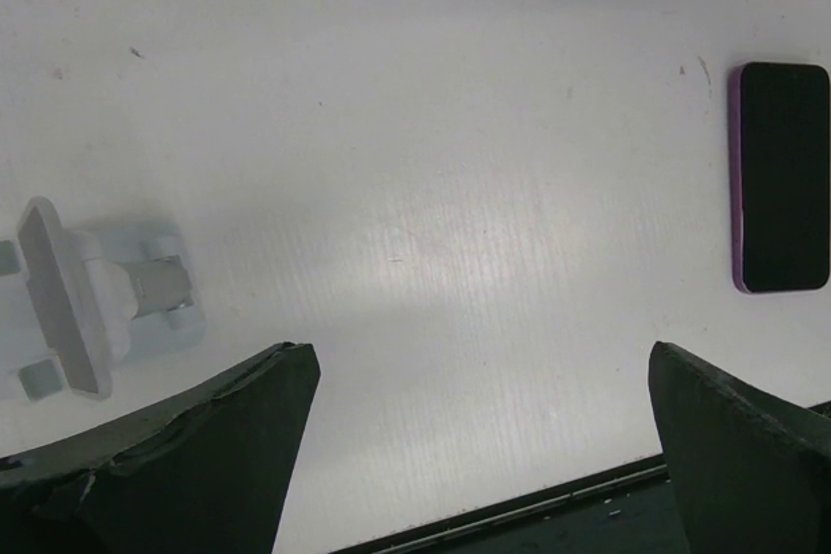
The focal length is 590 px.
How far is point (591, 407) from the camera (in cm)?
35.5
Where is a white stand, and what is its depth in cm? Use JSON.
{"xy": [53, 305], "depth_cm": 19.1}
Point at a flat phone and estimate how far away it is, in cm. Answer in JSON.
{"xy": [783, 177], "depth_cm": 37.7}
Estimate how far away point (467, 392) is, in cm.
33.5
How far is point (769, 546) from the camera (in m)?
0.086
